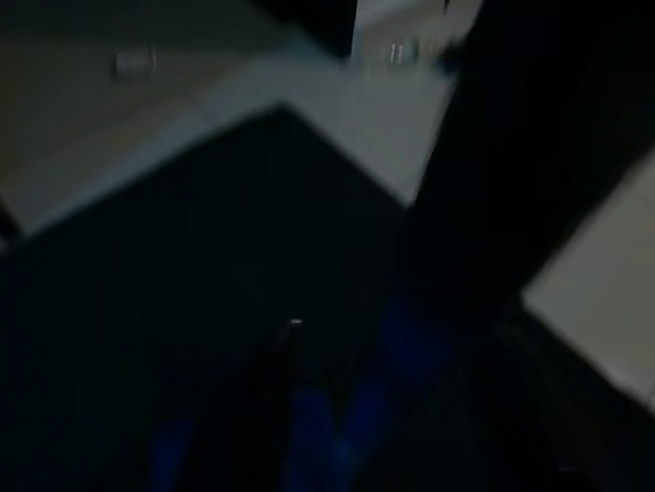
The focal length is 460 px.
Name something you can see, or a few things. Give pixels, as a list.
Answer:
- blue handle (316, 436)

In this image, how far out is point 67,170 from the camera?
95.6 centimetres

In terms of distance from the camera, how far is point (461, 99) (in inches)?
4.14

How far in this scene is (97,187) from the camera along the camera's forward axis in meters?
0.93

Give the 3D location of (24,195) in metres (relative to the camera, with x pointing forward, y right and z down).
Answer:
(0.920, -0.594, -0.098)

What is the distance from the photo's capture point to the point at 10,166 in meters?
0.96

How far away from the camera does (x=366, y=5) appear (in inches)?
43.64

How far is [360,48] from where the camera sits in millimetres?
1193

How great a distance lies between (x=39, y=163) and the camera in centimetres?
96.3

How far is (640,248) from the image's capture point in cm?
87.7
